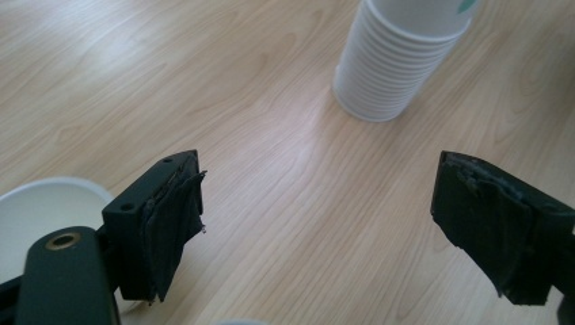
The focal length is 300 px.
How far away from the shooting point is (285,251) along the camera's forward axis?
0.697 feet

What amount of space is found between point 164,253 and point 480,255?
0.085 m

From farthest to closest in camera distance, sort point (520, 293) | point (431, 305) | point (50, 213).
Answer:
point (431, 305), point (50, 213), point (520, 293)

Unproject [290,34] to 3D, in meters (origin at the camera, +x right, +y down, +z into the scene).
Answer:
(0.003, -0.133, 0.305)

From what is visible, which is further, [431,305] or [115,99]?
[115,99]

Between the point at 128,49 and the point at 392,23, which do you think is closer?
the point at 392,23

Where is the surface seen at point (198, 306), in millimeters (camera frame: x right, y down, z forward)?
(-58, 95, 192)

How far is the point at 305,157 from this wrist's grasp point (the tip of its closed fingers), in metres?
0.135

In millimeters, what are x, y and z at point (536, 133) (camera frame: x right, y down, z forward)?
(239, -28, 280)

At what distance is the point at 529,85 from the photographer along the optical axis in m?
0.306

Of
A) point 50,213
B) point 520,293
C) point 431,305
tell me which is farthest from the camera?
point 431,305

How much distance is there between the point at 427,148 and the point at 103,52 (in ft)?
1.020

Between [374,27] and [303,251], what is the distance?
0.531ft

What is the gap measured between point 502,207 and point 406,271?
161 mm

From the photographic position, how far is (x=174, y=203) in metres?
0.078

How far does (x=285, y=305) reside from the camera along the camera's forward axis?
19.7 cm

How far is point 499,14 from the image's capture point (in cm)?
35.1

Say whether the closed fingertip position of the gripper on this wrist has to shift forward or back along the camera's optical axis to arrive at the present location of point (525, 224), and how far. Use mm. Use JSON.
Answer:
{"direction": "back", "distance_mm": 46}

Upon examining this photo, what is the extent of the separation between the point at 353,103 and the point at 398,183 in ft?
0.256

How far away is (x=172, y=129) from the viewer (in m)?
0.246

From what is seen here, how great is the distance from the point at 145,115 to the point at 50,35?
0.133 meters

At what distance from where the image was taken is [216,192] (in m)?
0.226

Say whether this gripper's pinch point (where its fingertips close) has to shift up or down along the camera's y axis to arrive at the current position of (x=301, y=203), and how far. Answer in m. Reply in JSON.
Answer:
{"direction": "down", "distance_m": 0.030}

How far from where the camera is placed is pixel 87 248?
61mm

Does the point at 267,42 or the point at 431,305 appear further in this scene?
the point at 267,42

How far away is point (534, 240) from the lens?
0.065 meters

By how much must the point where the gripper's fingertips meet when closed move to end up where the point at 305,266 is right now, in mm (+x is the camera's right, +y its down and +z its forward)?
(3, 72, 98)
